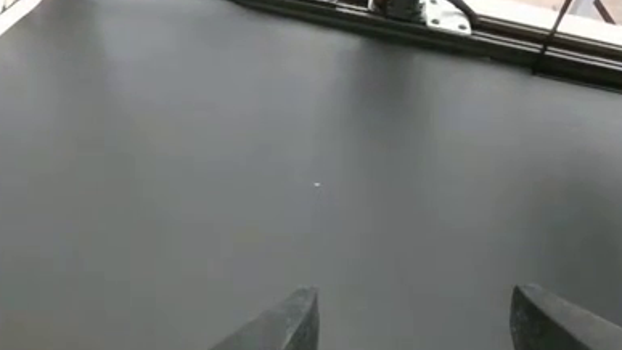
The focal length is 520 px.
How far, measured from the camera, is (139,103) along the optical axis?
0.425m

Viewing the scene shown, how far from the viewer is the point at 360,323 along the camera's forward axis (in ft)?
0.982

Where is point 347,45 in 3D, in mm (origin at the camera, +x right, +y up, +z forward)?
(39, 131, 540)

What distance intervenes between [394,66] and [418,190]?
0.178 metres

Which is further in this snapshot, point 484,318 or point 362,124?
point 362,124

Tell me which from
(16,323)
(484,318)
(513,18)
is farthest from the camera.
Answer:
(513,18)

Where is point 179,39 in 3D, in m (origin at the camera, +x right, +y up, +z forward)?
(-0.119, 0.124, 0.503)

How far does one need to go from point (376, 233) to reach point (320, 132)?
0.111 m

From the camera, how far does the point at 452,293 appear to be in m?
0.324

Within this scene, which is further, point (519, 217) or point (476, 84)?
point (476, 84)

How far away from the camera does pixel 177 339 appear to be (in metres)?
0.280

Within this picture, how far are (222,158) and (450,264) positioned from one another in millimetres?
181

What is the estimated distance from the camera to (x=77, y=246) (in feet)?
1.044

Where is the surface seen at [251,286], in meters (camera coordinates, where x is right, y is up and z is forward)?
(-0.035, -0.067, 0.310)

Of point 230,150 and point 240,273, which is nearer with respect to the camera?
point 240,273

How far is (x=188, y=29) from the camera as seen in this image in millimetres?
520

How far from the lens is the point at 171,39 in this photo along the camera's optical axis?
0.501m

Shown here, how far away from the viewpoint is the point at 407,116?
1.519 ft

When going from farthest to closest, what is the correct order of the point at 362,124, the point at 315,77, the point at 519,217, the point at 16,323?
the point at 315,77 → the point at 362,124 → the point at 519,217 → the point at 16,323

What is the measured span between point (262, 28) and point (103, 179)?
0.821 feet

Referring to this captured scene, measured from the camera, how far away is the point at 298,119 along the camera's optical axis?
1.433 feet

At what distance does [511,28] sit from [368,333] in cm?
43.7

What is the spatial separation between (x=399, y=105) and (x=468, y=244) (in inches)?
6.49
